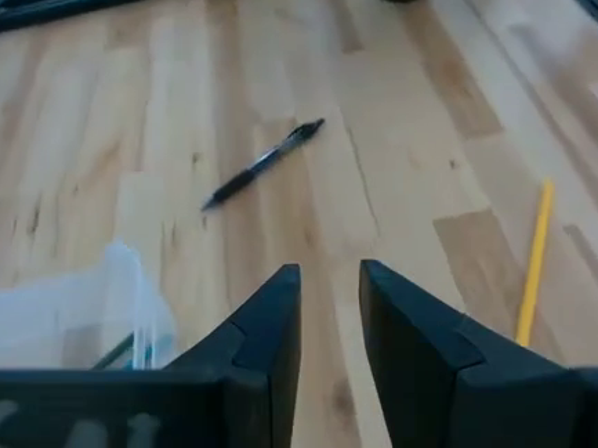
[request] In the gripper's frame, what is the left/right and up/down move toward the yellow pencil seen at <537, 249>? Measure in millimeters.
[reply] 169 millimeters right, 84 millimeters down
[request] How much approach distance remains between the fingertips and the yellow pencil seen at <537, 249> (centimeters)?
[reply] 19 centimeters
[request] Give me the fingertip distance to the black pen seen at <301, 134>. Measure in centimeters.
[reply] 32 centimeters
